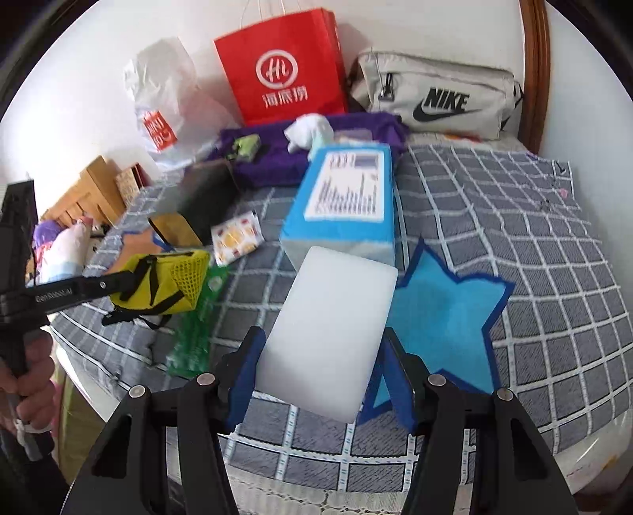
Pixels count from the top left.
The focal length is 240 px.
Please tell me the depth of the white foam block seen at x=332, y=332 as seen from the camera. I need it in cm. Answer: 10.6 cm
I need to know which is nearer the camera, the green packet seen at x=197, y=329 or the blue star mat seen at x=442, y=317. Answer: The blue star mat
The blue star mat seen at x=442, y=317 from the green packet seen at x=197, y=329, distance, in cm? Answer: 21.9 cm
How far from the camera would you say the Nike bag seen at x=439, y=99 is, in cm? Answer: 32.9 cm
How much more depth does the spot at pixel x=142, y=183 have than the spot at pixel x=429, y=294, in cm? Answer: 52.5 cm
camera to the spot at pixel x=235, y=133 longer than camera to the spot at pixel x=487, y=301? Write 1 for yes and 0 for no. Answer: 1
